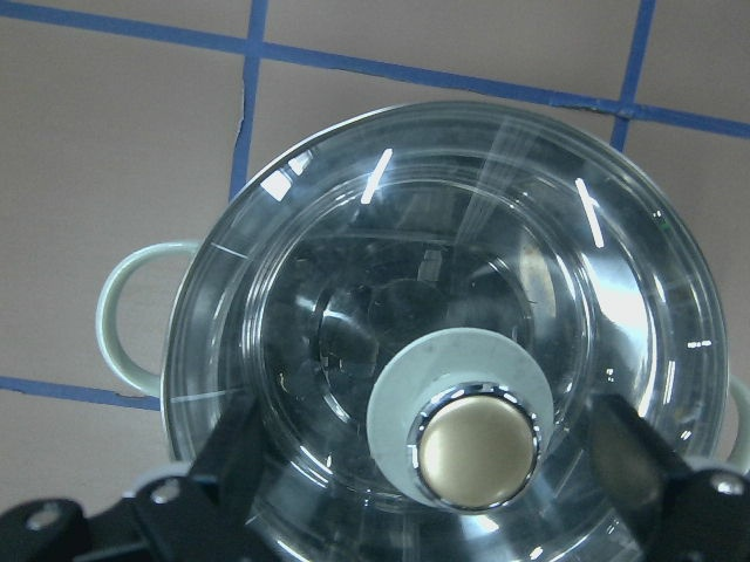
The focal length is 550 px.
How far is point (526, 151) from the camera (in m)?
0.229
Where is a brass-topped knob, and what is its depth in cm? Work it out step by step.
Position in the image: (475, 439)
Edge pixels: (420, 477), (531, 426)
Apparent size = sqrt((531 - 420)^2 + (477 - 426)^2) = 122 px
Real size: about 3.8 cm
Distance from the camera = focal length * real size / apparent size = 550 * 3.8 / 122 = 17.1 cm
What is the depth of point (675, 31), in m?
0.352
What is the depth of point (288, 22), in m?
0.343
